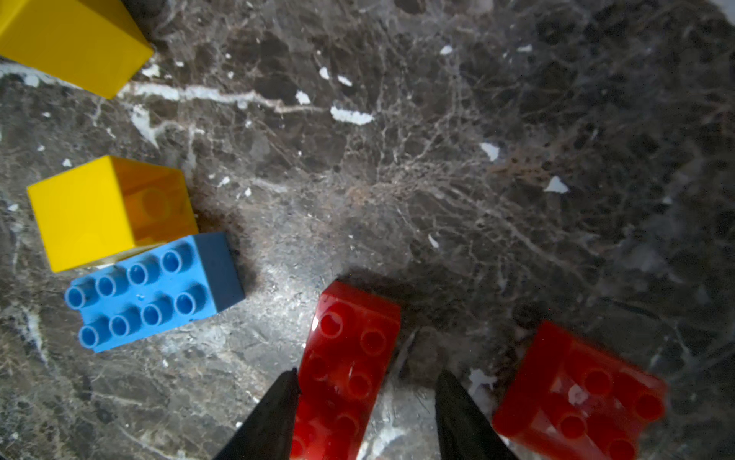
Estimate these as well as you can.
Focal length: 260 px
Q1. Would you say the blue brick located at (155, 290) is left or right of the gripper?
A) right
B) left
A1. B

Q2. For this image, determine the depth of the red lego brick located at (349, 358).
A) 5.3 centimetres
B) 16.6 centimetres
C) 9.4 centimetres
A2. C

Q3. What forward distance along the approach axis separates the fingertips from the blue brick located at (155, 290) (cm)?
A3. 2.2 centimetres

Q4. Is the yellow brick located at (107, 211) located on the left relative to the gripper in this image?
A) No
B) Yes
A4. B

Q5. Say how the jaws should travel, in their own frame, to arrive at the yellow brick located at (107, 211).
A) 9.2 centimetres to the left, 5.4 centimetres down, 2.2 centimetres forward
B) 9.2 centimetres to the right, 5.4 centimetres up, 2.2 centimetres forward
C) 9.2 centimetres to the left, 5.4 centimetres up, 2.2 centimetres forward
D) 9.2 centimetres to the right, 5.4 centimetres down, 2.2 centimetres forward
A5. C

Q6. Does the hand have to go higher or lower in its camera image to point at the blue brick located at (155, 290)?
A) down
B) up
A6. B

